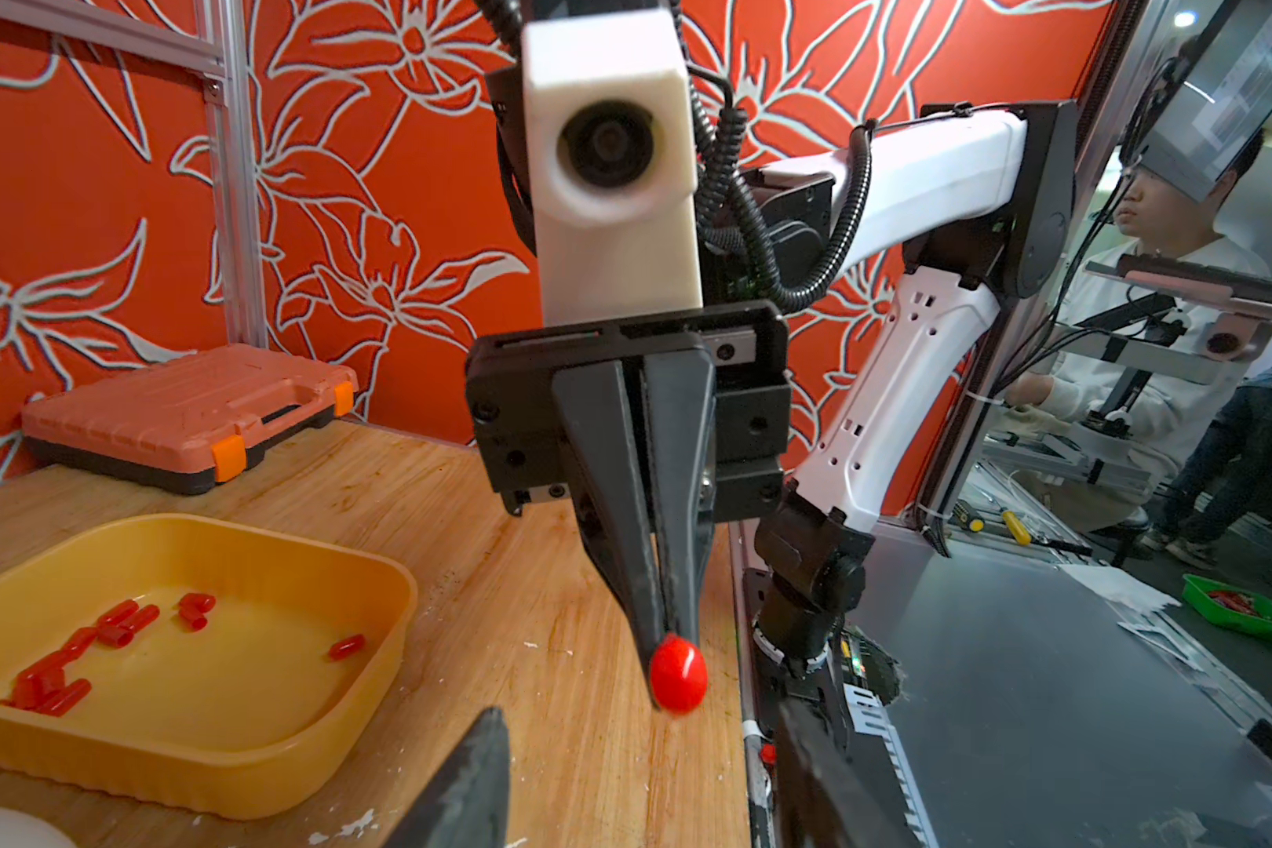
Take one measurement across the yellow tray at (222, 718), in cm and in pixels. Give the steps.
Physical size ≈ 19.0 cm
Edges: (114, 793), (175, 515)
Apparent size = √((175 - 114)² + (793 - 515)²) = 285 px
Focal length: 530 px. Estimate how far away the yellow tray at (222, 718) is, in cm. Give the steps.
Distance = focal length · physical size / apparent size = 530 · 19.0 / 285 = 35.3 cm
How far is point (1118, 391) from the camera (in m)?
1.156
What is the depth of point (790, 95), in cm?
61.7
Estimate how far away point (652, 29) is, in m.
0.131
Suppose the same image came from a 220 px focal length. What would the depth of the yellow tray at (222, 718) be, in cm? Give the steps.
Distance = focal length · physical size / apparent size = 220 · 19.0 / 285 = 14.7 cm
